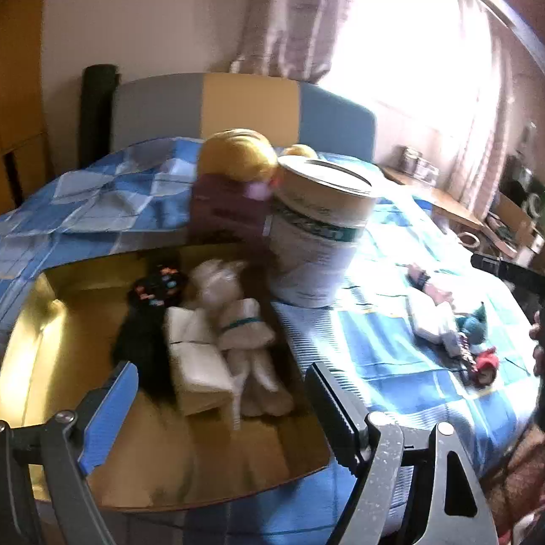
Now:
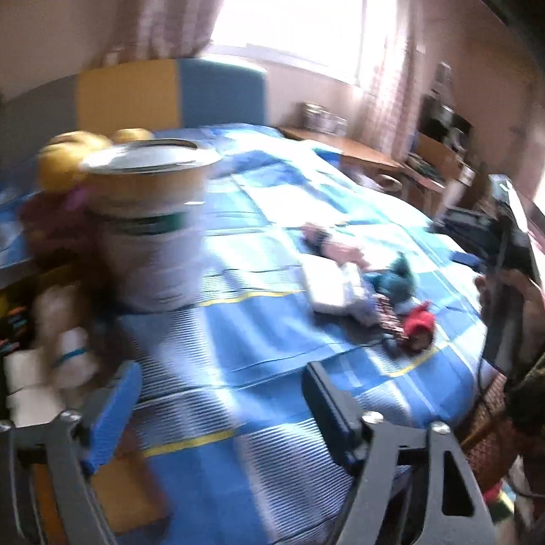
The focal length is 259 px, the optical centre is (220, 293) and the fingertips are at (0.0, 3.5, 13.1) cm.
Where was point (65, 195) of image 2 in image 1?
[240, 183]
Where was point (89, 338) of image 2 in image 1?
[260, 311]
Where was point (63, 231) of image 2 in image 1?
[233, 214]
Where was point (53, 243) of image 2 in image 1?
[218, 221]
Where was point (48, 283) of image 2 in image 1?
[205, 255]
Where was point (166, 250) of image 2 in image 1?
[334, 255]
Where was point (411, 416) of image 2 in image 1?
[474, 432]
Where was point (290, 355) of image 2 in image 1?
[400, 363]
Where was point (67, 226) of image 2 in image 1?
[239, 211]
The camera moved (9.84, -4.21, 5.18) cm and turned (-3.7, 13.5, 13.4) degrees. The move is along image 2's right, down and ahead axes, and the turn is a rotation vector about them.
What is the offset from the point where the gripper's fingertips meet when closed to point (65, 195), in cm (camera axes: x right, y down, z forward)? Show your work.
Same point in image 1: (240, 183)
Lens distortion: too large to triangulate
Depth by eye ≈ 23.8 cm
Right of the camera ≈ -17.5 cm
Down from the camera ≈ -11.1 cm
Offset = (right, down, depth) - fingertips = (-17.5, -11.1, 23.8) - (0.0, 3.5, 13.1) = (-17.5, -14.6, 10.7) cm
Between the fingers? no
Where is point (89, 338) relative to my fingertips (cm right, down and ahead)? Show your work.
Same point in image 1: (260, 311)
Lens distortion: too large to triangulate
Depth by eye ≈ 20.1 cm
Right of the camera ≈ -11.3 cm
Down from the camera ≈ 4.0 cm
Offset = (right, down, depth) - fingertips = (-11.3, 4.0, 20.1) - (0.0, 3.5, 13.1) = (-11.3, 0.5, 7.0) cm
Between the fingers? no
